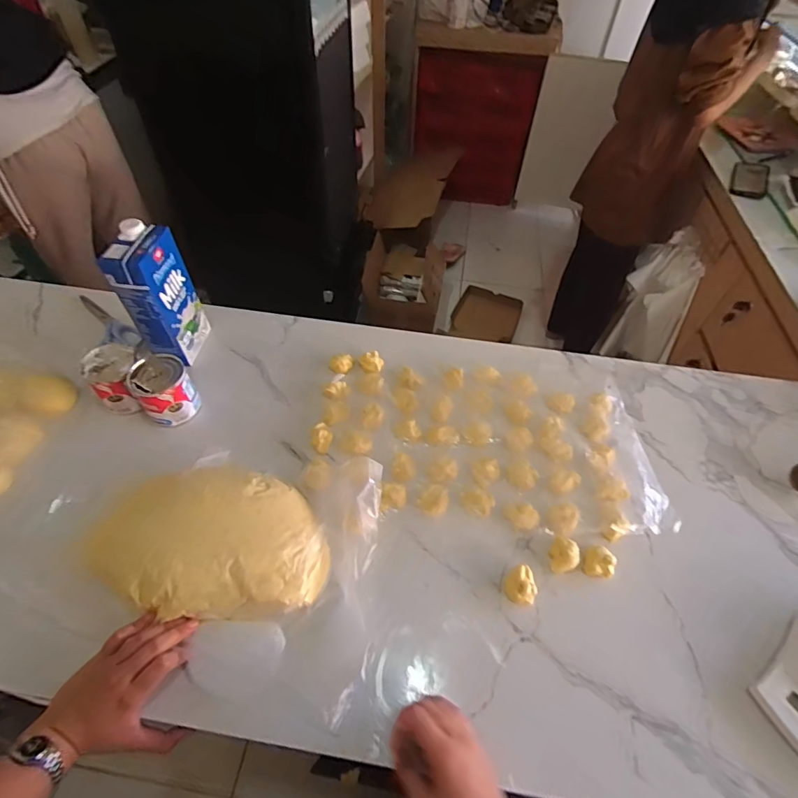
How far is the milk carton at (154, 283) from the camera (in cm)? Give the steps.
Endpoints: (123, 221), (188, 366)
Actual span ≈ 24.3 cm
Apparent span = √((188 - 123)² + (366 - 221)²) = 159 px
Focal length ≈ 440 px
Depth = focal length × actual span / apparent span = 440 × 24.3 / 159 = 67.2 cm
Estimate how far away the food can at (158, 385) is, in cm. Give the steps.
Endpoints: (143, 355), (187, 422)
Actual span ≈ 11.8 cm
Apparent span = √((187 - 143)² + (422 - 355)²) = 80 px
Depth = focal length × actual span / apparent span = 440 × 11.8 / 80 = 64.9 cm
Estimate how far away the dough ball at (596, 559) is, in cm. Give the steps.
Endpoints: (581, 561), (616, 562)
Actual span ≈ 4.3 cm
Apparent span = √((616 - 581)² + (562 - 561)²) = 35 px
Depth = focal length × actual span / apparent span = 440 × 4.3 / 35 = 54.1 cm
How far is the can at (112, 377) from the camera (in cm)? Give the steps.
Endpoints: (114, 343), (114, 413)
Actual span ≈ 10.3 cm
Apparent span = 413 - 343 = 70 px
Depth = focal length × actual span / apparent span = 440 × 10.3 / 70 = 64.7 cm
